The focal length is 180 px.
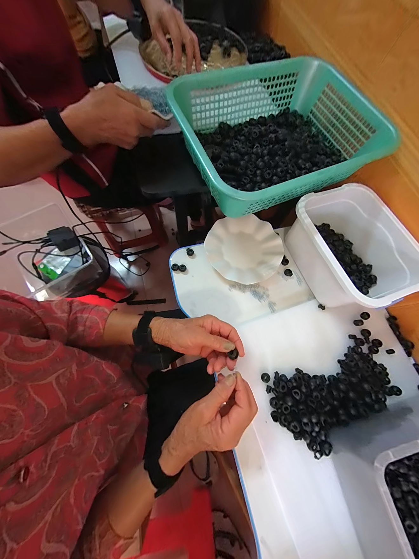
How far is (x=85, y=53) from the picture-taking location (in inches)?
41.01

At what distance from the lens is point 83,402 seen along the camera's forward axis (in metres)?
0.290

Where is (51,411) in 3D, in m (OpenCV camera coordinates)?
(-0.190, 0.159, 0.219)

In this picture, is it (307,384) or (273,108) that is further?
(273,108)

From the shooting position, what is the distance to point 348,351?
0.391 meters

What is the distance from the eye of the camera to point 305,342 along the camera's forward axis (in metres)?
0.395

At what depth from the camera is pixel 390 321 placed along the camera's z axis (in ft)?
1.411

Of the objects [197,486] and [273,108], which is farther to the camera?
[197,486]

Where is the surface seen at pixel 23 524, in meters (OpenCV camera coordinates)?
(-0.169, 0.223, 0.165)

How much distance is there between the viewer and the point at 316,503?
0.314 meters

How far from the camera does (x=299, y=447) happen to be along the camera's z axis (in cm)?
33.2

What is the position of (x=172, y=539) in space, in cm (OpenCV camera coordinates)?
(-13.0, 90.6, 63.2)

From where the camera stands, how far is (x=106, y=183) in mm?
619

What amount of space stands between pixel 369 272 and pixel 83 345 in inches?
25.13

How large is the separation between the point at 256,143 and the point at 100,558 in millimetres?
712

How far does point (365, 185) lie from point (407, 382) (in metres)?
0.426

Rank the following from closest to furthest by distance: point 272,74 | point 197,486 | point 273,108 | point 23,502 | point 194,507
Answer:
point 23,502 < point 272,74 < point 273,108 < point 194,507 < point 197,486

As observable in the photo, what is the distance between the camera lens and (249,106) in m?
0.423

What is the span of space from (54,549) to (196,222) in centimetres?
108.5

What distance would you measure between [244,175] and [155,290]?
2.832 ft

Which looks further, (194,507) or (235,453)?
(194,507)

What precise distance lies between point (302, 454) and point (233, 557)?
0.916m

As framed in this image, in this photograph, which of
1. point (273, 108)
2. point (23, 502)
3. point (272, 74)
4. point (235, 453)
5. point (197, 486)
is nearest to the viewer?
point (23, 502)
